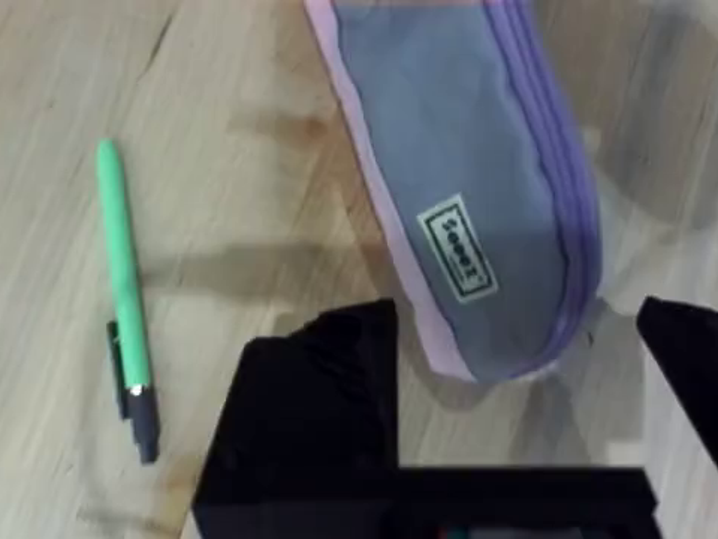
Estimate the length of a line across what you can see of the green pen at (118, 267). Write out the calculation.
Actual span ≈ 14.7 cm
Edges: (101, 140), (146, 463)
Apparent span = √((146 - 101)² + (463 - 140)²) = 326 px
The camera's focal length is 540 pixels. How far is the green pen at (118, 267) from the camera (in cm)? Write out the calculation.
Depth = focal length · actual span / apparent span = 540 · 14.7 / 326 = 24.3 cm
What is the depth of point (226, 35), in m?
0.267
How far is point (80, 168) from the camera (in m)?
0.254
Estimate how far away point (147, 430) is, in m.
0.238
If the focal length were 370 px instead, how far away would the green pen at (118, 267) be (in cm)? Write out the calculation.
Depth = focal length · actual span / apparent span = 370 · 14.7 / 326 = 16.7 cm
